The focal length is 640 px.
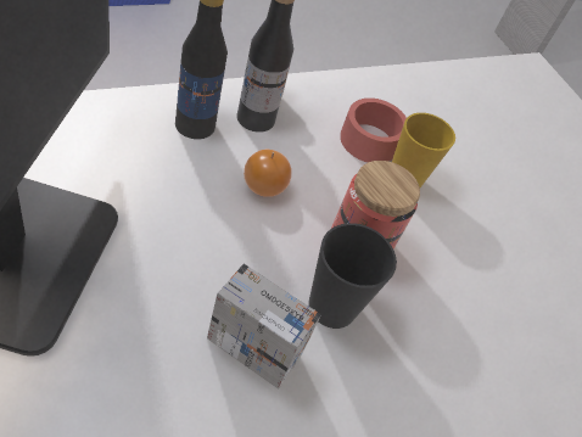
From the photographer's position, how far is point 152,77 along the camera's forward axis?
88.32 inches

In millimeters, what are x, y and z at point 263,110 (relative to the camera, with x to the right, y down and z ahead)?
(-40, -158, 922)

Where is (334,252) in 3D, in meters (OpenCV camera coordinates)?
(0.051, 0.040, 0.757)

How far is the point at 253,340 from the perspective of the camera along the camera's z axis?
672mm

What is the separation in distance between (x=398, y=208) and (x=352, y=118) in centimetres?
24.5

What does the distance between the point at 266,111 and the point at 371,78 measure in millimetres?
261

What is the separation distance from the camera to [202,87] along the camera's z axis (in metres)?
0.84

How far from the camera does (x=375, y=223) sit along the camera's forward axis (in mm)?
761

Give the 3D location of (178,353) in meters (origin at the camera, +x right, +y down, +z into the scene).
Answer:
(-0.126, 0.151, 0.711)

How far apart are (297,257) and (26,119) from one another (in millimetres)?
370

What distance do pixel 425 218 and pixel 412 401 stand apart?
28.2 cm

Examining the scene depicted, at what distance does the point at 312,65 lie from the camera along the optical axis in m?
2.48

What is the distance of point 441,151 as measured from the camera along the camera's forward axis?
85.9cm

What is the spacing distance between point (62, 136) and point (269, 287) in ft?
1.31

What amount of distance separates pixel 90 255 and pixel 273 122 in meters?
0.35

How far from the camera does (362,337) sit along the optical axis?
0.77 meters

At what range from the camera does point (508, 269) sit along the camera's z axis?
891 millimetres

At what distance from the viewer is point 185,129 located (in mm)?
909

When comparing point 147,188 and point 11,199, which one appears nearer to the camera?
point 11,199
